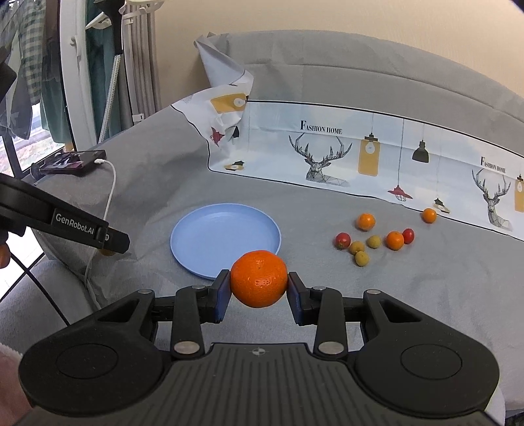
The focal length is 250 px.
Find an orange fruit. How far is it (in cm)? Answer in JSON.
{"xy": [259, 275], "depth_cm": 12.6}
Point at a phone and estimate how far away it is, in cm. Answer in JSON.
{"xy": [64, 163], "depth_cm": 34.1}
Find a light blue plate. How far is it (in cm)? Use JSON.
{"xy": [213, 235], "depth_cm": 45.1}
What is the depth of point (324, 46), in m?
0.572
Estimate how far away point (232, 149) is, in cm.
76.5
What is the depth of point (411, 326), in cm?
6.0
